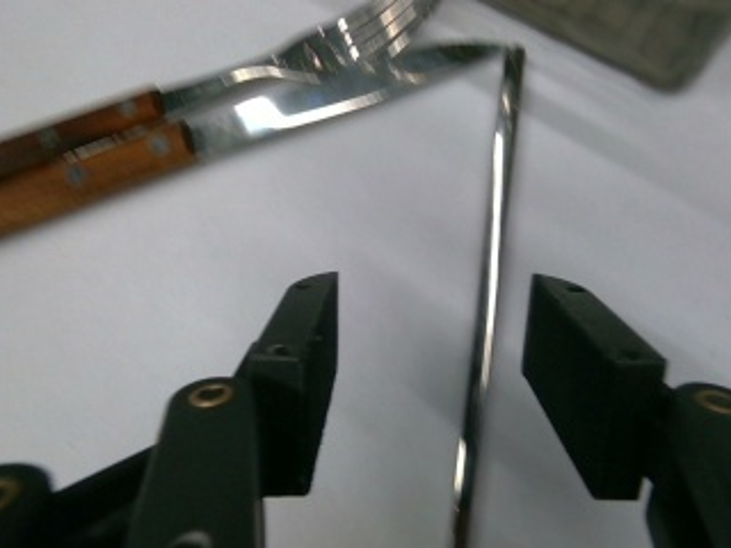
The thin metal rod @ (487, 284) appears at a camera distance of 5.7 inches.
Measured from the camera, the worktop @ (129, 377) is 5.7 inches away.
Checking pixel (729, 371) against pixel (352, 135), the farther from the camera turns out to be pixel (352, 135).
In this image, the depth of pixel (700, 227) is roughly 5.6 inches.
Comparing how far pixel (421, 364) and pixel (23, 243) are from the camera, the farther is pixel (23, 243).
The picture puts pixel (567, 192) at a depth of 5.9 inches.
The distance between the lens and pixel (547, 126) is 6.2 inches.
